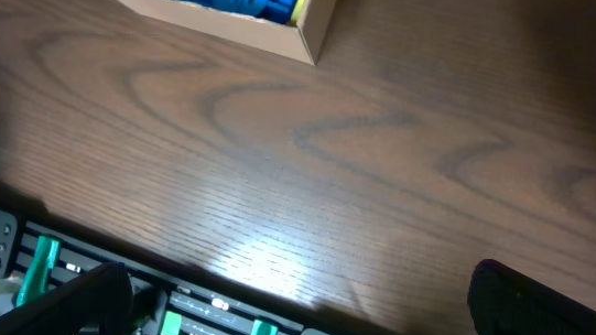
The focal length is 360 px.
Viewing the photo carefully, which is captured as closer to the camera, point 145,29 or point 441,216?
point 441,216

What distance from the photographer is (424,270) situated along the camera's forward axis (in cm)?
32.8

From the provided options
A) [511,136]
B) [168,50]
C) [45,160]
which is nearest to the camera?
[511,136]

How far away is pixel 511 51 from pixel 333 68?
15.8 cm

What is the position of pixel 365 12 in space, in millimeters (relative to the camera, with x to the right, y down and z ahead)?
(63, -144, 328)

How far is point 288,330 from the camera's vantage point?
0.326 metres

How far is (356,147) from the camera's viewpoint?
33.3 cm

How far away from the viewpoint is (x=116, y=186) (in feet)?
1.209

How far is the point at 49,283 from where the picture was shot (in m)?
0.365

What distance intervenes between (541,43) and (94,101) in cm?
43.2

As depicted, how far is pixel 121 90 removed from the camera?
1.195 feet

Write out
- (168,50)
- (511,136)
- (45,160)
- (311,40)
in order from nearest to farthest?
(311,40) → (511,136) → (168,50) → (45,160)

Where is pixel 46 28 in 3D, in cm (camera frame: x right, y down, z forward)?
(-26.8, -14.9, 37.4)

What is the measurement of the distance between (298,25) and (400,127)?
141 mm

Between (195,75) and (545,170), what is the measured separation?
33.5cm

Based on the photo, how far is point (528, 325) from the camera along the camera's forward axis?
7.3 centimetres

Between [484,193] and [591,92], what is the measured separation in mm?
124

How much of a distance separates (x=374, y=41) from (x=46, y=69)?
1.124ft

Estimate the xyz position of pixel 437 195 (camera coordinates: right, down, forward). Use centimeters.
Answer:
(12.7, 2.5, 32.4)

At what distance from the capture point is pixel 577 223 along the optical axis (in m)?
0.308

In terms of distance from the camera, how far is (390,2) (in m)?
0.324

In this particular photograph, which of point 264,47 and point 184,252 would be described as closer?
point 264,47

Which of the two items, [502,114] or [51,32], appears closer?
[502,114]
